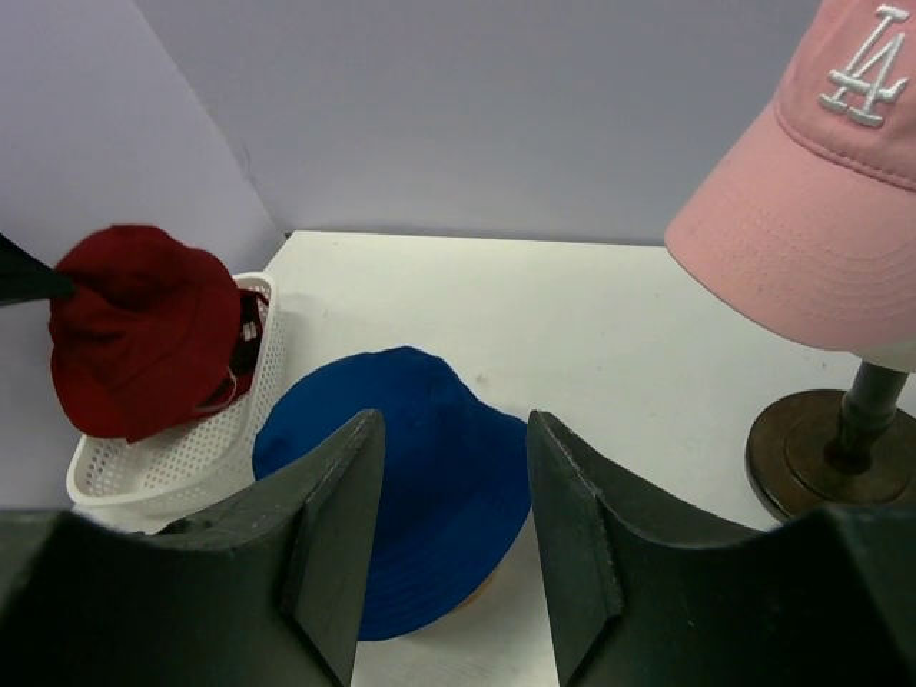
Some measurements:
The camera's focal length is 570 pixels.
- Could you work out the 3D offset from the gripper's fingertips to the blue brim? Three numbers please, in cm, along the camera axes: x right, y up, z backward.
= -2.9, -16.2, -26.0
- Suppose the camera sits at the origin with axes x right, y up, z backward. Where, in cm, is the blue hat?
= 0.1, -12.0, -42.3
